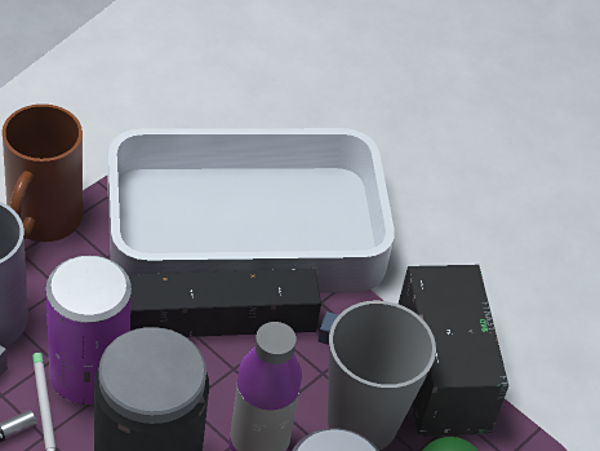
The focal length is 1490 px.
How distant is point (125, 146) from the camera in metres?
1.372

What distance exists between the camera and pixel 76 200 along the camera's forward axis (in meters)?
1.325

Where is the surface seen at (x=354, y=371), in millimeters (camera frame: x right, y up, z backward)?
(45, -121, -1240)

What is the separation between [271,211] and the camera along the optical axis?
4.554ft

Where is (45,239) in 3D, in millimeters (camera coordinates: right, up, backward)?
(-228, -13, -1337)

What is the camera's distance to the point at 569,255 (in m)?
1.397

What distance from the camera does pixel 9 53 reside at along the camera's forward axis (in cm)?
242.1

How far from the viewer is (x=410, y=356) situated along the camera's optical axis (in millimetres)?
1207

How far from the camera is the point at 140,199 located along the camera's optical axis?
4.528 feet

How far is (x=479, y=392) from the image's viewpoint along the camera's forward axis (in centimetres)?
120.3

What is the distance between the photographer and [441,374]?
1200mm

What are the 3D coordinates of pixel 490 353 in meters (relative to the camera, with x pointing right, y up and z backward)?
(0.156, -0.105, -1.219)
